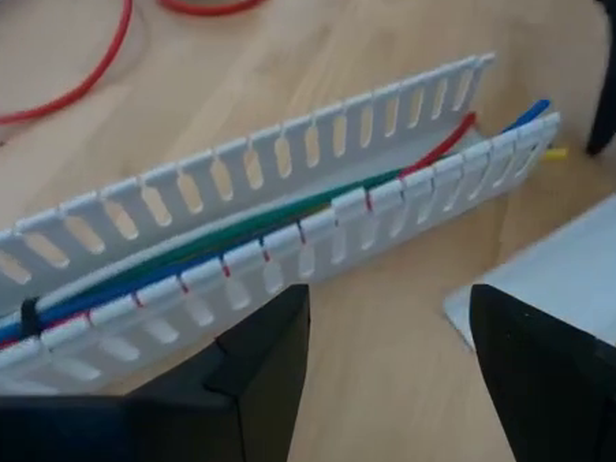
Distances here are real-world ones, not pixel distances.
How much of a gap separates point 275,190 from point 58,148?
0.388 feet

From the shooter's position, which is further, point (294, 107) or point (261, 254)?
point (294, 107)

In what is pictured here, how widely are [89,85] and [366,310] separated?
20.1cm

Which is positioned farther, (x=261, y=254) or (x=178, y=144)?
(x=178, y=144)

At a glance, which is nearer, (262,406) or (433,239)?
(262,406)

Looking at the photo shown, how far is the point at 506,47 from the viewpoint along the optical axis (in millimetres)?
271

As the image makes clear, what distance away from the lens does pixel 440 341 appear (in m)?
0.177

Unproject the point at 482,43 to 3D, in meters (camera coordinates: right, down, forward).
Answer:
(0.113, -0.121, 0.274)

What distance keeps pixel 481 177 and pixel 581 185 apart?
0.071 meters

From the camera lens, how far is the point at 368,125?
0.218 meters

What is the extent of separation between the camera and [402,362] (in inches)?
6.81

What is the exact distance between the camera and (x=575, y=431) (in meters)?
0.062

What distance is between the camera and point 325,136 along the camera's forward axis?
194 mm

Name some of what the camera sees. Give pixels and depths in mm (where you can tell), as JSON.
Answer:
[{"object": "cables", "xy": [189, 259]}, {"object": "duct", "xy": [231, 205], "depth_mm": 203}]

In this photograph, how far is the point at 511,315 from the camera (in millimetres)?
83

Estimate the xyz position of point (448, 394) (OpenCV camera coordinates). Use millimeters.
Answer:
(54, 63, 166)

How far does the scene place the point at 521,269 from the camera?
18.9 cm

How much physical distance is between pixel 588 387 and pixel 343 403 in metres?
0.119
